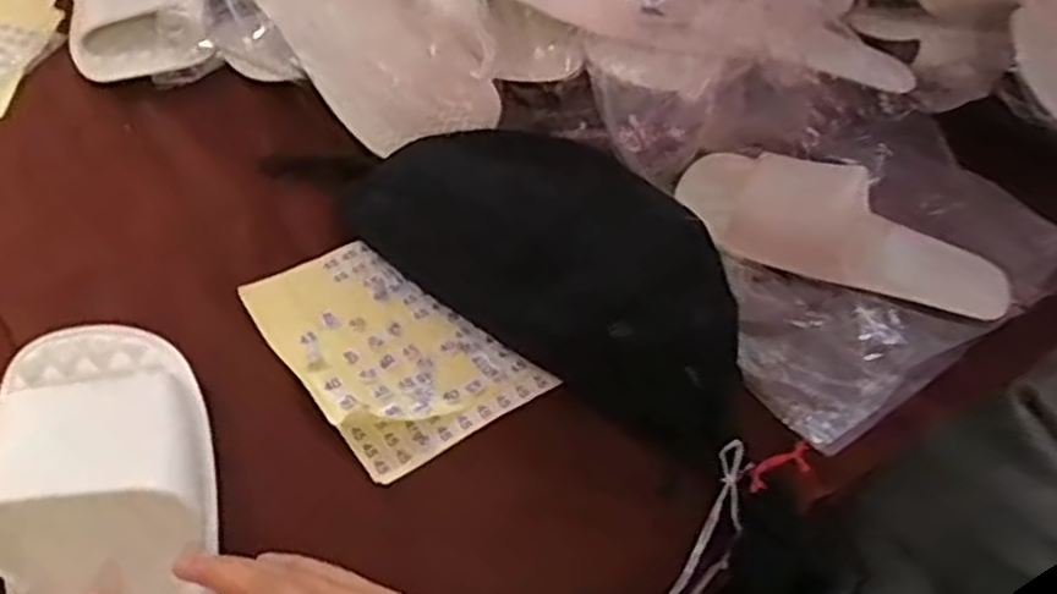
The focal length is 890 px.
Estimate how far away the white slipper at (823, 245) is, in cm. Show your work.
Opposite edges: (673, 193), (1006, 275)
Physical size parallel to the image plane ≈ 24.3 cm
Size in pixels = √((1006 − 673)² + (275 − 193)²) = 343 px
Depth = focal length × physical size / size in pixels = 890 × 24.3 / 343 = 63.1 cm
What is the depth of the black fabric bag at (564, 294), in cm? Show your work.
Opposite edges: (357, 181), (732, 436)
Physical size parallel to the image plane ≈ 29.6 cm
Size in pixels = √((732 − 357)² + (436 − 181)²) = 453 px
Depth = focal length × physical size / size in pixels = 890 × 29.6 / 453 = 58.2 cm
